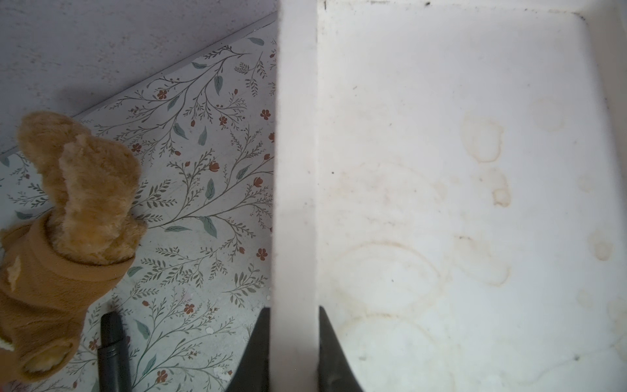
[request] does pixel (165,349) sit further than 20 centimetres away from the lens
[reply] yes
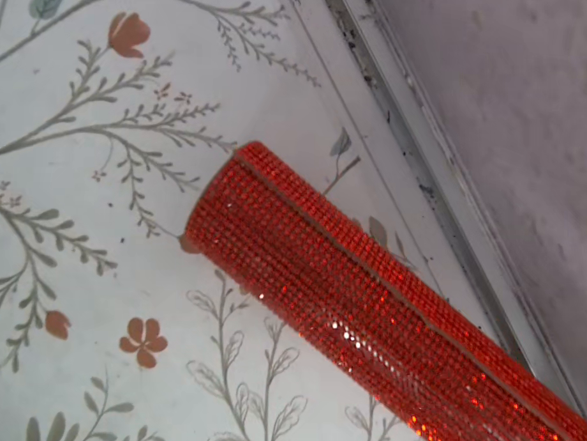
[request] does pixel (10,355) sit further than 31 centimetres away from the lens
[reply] no
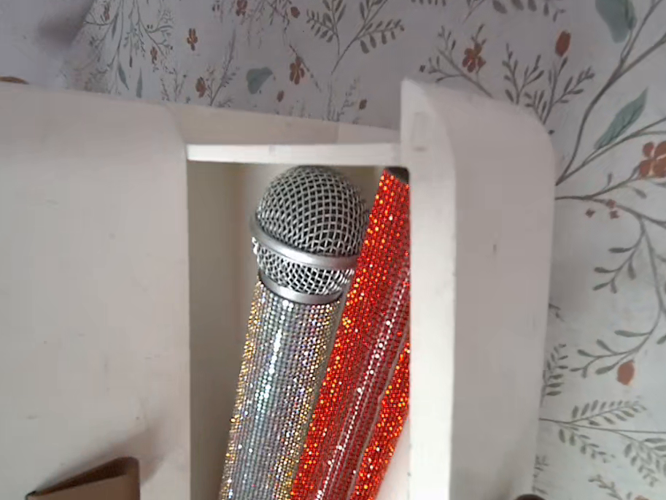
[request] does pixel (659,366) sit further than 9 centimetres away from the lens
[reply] yes
